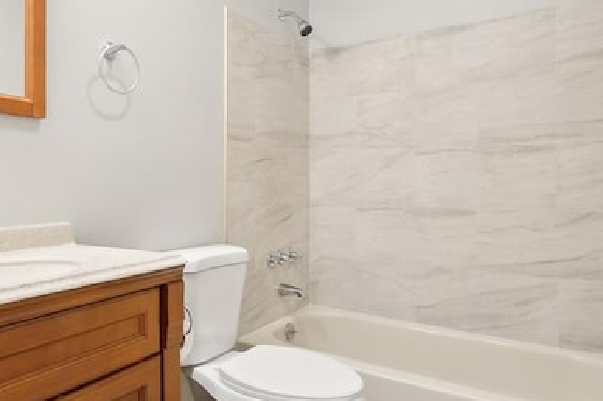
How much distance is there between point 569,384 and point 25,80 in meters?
2.41

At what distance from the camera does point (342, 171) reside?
260 centimetres

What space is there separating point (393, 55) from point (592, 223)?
121 cm

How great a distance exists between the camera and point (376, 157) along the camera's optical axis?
2.51 m

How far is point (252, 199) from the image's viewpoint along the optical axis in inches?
85.6

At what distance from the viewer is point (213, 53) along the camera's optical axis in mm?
1928

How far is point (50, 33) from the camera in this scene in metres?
1.25

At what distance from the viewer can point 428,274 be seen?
2.40 meters

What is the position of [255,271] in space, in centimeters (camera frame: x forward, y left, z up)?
(220, 24, -35)

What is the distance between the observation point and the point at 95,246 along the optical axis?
1.33m

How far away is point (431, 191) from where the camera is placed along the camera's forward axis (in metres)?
2.40

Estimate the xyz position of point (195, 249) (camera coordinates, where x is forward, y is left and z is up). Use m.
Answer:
(1.69, 0.42, -0.19)

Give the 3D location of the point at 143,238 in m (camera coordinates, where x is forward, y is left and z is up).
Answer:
(1.60, 0.59, -0.14)

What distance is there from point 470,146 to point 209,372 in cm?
163

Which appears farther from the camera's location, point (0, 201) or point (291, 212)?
point (291, 212)

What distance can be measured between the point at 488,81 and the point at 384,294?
1192 mm

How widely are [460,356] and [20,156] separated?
2100mm

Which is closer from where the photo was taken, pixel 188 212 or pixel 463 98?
pixel 188 212

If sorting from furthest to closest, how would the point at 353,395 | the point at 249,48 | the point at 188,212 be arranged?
the point at 249,48 > the point at 188,212 > the point at 353,395

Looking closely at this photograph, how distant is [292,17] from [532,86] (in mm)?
1242

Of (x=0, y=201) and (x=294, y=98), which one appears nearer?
(x=0, y=201)

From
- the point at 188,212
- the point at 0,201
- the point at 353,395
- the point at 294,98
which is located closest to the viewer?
the point at 0,201

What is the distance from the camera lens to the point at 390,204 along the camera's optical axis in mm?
2482
